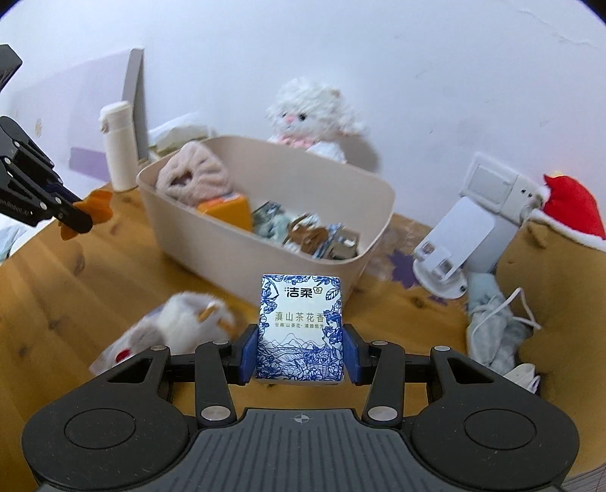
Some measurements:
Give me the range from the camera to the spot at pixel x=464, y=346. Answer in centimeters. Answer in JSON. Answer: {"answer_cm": 31.4}
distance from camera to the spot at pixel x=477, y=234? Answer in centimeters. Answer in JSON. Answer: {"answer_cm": 31.5}
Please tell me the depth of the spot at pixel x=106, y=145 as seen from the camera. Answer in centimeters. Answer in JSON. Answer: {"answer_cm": 39.6}
